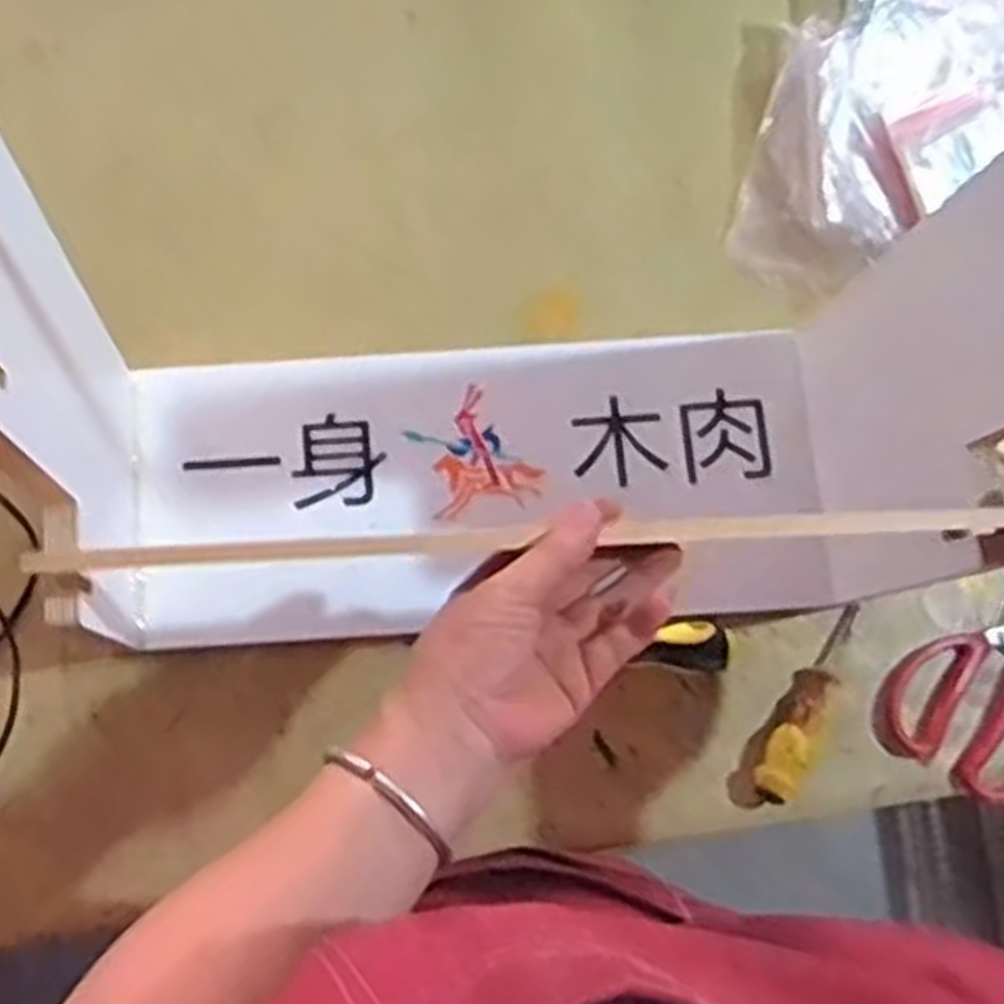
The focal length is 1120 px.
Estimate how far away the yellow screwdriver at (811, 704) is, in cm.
74.6
